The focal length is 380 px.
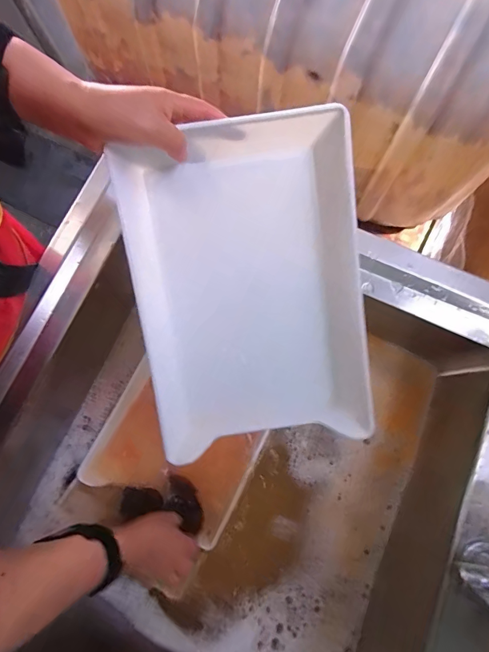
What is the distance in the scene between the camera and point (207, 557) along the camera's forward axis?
1.815 ft

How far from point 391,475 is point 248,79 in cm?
78.7

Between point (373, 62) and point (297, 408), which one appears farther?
point (373, 62)

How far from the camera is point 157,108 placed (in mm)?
325

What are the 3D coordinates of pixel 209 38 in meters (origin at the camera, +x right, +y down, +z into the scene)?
(-0.068, -0.569, 0.730)

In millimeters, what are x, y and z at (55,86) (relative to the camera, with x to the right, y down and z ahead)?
(-158, -199, 306)

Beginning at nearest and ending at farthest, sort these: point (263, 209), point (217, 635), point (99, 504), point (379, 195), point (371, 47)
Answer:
point (263, 209) → point (217, 635) → point (99, 504) → point (371, 47) → point (379, 195)

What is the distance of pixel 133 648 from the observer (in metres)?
0.514

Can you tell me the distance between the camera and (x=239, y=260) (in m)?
0.440

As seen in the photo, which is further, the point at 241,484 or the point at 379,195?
the point at 379,195

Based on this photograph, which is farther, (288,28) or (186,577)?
(288,28)

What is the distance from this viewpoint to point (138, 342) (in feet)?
2.141

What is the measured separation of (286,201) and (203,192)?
0.094 m

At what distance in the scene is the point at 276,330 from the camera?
1.490 ft

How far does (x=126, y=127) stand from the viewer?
32.4 cm

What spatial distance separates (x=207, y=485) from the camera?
1.970 ft

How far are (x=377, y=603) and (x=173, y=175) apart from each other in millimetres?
626

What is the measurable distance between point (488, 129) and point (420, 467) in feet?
1.942

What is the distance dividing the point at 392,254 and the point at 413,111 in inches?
14.77

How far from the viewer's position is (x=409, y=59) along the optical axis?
640 millimetres

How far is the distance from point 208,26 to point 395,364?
0.718 metres

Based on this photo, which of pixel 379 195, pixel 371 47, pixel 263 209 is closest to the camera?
pixel 263 209

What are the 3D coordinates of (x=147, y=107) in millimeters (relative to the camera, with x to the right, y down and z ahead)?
(-85, -190, 321)
